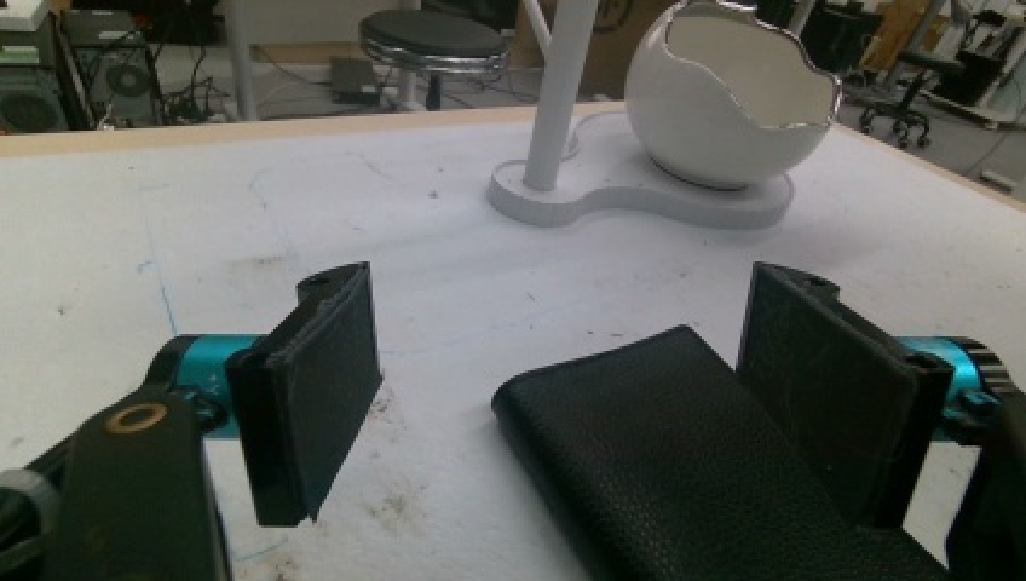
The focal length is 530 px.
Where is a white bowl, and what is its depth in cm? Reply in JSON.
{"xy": [731, 100], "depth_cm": 29.9}
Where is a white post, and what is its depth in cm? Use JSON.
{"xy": [565, 88], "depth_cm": 28.2}
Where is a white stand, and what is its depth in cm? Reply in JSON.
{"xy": [613, 177], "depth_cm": 34.9}
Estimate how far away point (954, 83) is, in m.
3.080
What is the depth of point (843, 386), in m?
0.079
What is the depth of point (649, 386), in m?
0.193
